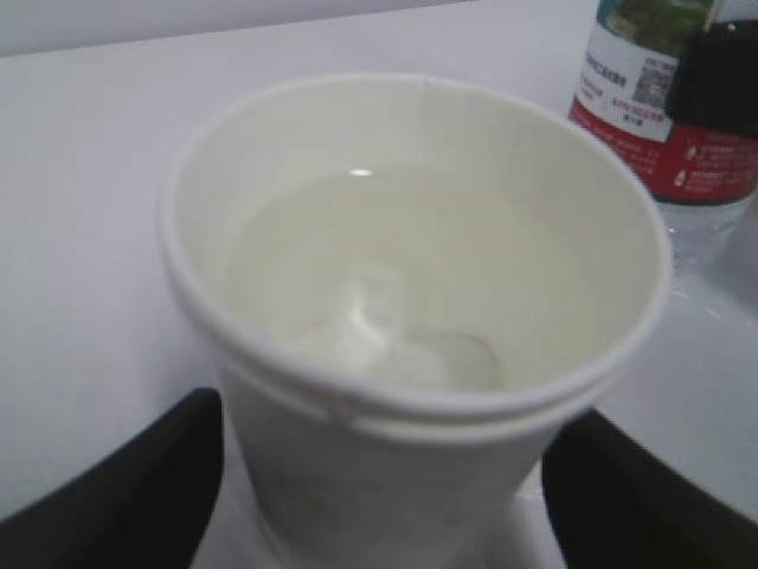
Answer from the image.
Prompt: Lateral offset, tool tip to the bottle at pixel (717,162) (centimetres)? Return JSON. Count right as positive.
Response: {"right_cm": 10.5}

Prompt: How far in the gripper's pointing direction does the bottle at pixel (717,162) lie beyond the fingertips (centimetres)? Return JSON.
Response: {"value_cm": 8.6}

